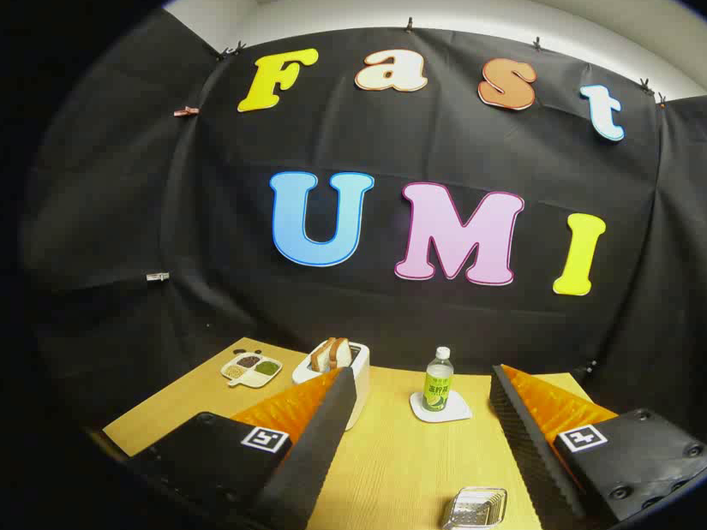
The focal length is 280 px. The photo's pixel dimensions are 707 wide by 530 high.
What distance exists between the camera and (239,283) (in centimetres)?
93.7

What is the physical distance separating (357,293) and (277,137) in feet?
2.018

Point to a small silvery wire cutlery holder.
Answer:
[474,509]

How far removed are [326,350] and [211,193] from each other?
73.3 centimetres

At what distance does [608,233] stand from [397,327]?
0.790 meters

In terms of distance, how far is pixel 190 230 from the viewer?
3.084ft

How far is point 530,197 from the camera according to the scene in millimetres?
668

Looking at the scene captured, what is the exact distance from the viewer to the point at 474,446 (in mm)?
428

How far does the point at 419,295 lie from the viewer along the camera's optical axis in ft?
2.615

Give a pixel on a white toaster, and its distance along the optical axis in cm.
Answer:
(362, 370), 59.6 cm

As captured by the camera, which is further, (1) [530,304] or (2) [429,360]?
(2) [429,360]

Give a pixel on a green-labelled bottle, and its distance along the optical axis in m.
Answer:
(437, 378), 0.538 m

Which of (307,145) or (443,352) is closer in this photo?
(443,352)

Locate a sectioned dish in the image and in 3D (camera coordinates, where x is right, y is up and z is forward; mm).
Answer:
[251,369], at (-325, -348, 754)

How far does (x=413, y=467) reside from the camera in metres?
0.394

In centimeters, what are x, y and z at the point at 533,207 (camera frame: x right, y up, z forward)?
(50.8, 19.4, 67.2)

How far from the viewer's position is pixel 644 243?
1.940ft

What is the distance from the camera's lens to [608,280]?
0.655 metres

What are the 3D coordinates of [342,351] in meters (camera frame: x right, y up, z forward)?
(-0.032, -0.212, 0.583)

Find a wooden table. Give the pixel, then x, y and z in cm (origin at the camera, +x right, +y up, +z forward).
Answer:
(396, 461), at (4.7, -44.0, 41.5)

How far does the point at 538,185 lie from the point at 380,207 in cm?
47.3

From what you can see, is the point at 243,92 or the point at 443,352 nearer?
the point at 443,352
